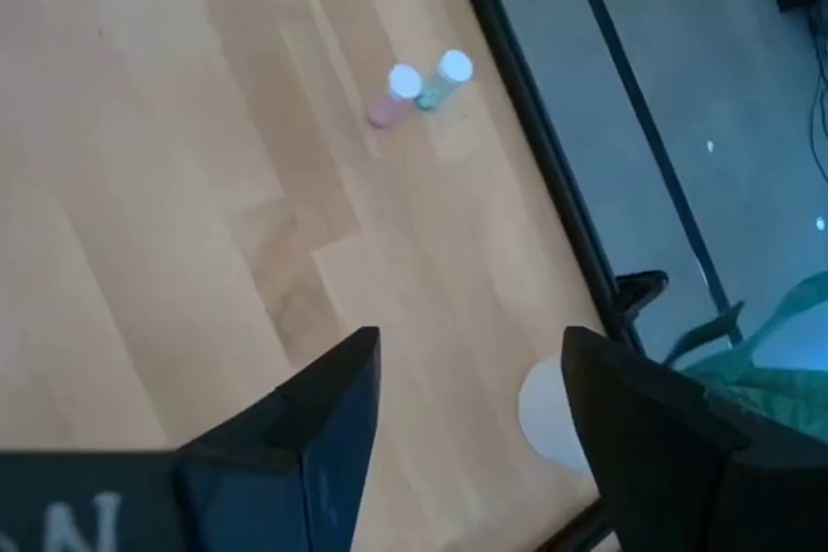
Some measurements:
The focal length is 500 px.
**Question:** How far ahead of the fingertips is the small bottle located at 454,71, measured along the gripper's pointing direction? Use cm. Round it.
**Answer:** 32

